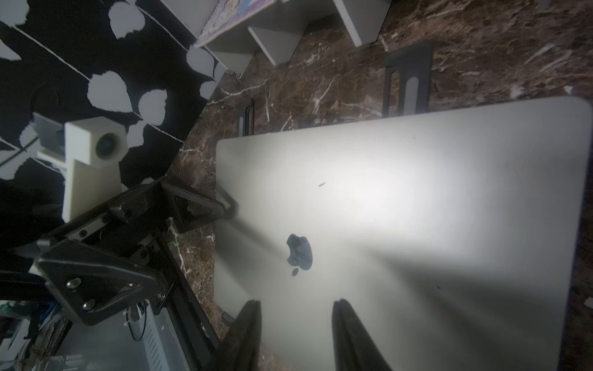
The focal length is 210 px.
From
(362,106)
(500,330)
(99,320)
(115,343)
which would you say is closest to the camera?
(500,330)

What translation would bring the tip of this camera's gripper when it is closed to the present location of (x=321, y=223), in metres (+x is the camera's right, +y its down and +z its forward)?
(0.022, -0.025, 0.075)

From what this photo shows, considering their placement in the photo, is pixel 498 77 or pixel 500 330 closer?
pixel 500 330

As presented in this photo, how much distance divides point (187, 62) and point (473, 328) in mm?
825

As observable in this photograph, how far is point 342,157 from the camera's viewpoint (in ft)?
0.518

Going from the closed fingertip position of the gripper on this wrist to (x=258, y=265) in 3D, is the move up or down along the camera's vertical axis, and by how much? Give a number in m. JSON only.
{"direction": "down", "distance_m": 0.024}

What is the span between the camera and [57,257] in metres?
0.141

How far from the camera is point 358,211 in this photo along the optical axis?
0.150 metres

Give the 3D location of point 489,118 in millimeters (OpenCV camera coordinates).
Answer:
(101, -34, 106)

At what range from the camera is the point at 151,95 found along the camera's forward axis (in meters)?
0.617

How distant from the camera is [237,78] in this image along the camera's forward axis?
1.967 feet

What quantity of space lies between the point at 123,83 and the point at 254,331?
0.743 m

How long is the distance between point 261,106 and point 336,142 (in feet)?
1.128

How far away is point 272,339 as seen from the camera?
0.682ft

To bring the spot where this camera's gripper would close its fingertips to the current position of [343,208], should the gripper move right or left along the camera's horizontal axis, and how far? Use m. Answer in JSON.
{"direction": "right", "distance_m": 0.037}

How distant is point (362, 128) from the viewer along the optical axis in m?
0.148

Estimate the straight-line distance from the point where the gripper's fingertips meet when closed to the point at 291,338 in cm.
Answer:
12.3

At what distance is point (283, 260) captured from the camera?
0.651ft

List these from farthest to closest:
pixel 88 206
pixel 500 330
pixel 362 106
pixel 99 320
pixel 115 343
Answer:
pixel 115 343 > pixel 362 106 > pixel 88 206 > pixel 99 320 > pixel 500 330

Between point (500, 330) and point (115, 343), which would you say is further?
point (115, 343)

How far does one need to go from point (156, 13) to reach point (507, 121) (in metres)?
0.804

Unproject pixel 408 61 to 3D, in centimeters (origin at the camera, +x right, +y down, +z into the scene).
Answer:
(7.8, -8.2, 14.1)

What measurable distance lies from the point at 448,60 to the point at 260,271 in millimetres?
313

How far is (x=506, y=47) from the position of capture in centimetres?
21.4

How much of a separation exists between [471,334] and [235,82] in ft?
2.153

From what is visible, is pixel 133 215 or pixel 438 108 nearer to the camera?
pixel 133 215

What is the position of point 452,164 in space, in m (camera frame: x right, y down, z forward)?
(0.088, -0.013, 0.115)
